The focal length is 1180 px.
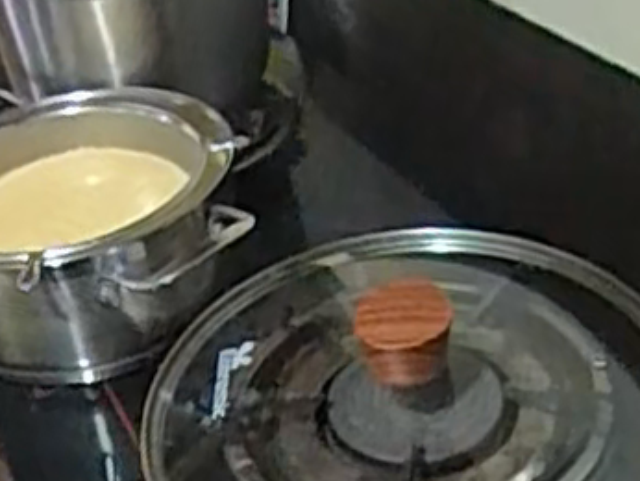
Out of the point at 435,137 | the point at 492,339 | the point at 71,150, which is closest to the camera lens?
the point at 492,339

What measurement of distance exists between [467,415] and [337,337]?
114mm

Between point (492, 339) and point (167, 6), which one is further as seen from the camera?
point (167, 6)

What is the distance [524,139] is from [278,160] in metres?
0.21

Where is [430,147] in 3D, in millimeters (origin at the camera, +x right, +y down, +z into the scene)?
(100, -85, 1072)

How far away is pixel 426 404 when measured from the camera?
0.63 m

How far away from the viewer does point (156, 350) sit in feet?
2.36

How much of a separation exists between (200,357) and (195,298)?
0.123ft

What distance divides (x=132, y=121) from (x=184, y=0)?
4.34 inches

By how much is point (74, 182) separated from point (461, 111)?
0.38 m

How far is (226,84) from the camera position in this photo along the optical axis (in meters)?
0.89

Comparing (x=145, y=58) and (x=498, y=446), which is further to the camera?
(x=145, y=58)

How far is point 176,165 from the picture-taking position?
2.526 ft

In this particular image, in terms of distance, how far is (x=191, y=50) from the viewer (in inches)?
34.32

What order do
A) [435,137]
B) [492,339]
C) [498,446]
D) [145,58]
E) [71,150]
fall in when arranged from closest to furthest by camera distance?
[498,446]
[492,339]
[71,150]
[145,58]
[435,137]

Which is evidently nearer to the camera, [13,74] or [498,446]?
[498,446]

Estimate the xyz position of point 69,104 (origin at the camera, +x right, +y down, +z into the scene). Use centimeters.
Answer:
(-16.9, -9.2, 79.0)

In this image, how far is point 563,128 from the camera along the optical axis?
35.54 inches

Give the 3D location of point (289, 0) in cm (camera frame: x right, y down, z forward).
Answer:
(-3.1, -24.8, 120.9)

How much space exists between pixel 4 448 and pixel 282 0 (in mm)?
591

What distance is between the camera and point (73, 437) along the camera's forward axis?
732mm

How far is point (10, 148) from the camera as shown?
0.78 metres

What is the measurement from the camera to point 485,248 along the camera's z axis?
0.73 meters
